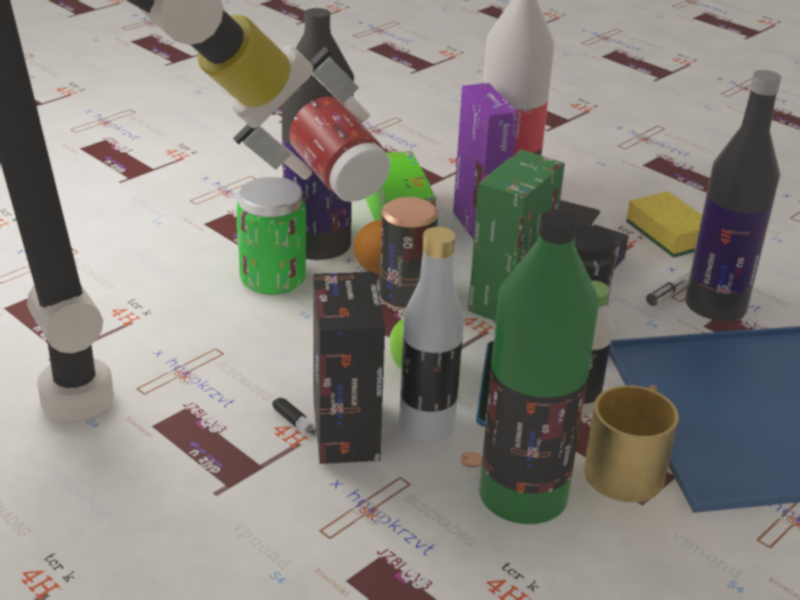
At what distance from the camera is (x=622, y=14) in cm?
229.7

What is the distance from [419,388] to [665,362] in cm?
32.6

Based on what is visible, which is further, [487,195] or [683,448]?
[487,195]

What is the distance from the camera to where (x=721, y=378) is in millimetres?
1338

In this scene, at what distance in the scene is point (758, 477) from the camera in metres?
1.20

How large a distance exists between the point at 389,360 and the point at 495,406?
27.8 centimetres

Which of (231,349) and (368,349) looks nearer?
(368,349)

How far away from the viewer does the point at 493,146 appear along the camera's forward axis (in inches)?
58.39

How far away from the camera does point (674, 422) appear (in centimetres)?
114.5

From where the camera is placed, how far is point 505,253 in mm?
1363

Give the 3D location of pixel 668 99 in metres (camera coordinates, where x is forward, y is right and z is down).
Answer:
(1.974, 0.444, -0.332)

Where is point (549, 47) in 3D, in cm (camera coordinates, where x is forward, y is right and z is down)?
(152.2, 19.1, -32.2)

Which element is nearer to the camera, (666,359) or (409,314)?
(409,314)

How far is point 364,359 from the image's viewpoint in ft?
3.71

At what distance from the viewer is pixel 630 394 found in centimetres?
119.4

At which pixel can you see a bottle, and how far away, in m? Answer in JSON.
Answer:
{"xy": [538, 377], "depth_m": 1.041}

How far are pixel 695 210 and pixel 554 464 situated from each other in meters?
0.61

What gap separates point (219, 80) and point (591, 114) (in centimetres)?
93.7
